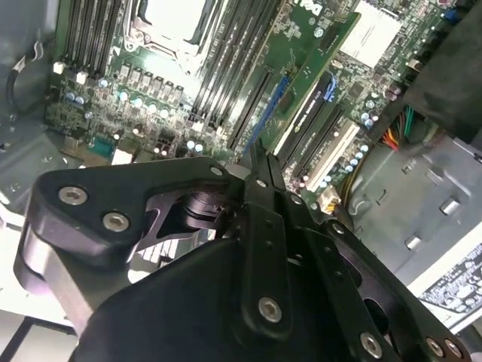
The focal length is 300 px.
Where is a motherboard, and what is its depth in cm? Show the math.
Location: (160, 79)
Edges: (48, 101), (395, 101)
Apparent size = 395 − 48 = 347 px
Real size ≈ 34.4 cm
Distance from the camera = focal length × real size ÷ apparent size = 300 × 34.4 ÷ 347 = 29.7 cm
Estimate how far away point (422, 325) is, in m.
0.086
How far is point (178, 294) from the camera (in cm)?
6.5
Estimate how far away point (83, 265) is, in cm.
6.8
